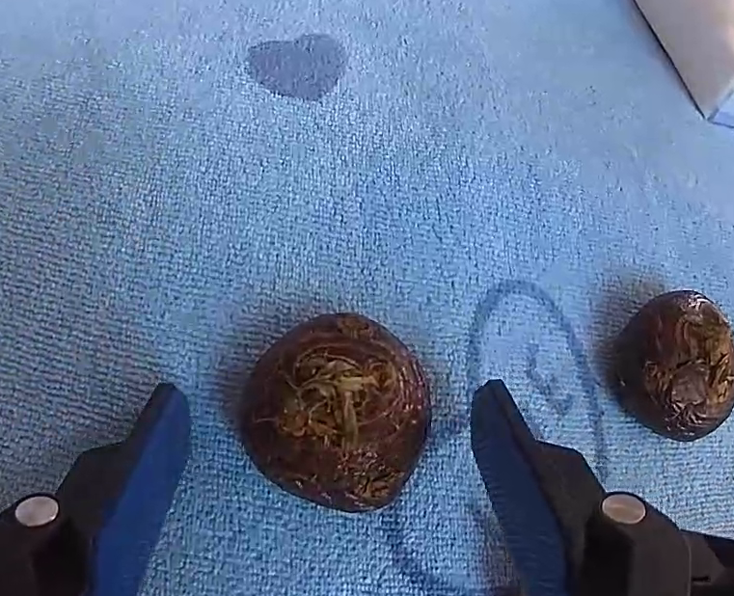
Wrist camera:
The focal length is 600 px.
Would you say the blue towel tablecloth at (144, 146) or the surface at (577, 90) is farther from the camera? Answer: The surface at (577, 90).
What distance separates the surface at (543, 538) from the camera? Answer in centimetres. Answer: 8.1 cm.
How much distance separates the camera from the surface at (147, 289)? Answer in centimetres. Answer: 12.7 cm.
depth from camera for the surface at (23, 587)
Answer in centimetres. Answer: 5.8 cm.
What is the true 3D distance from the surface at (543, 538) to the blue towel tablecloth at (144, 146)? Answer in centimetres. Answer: 12.8 cm.
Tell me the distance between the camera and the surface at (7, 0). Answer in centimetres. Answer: 15.0 cm.
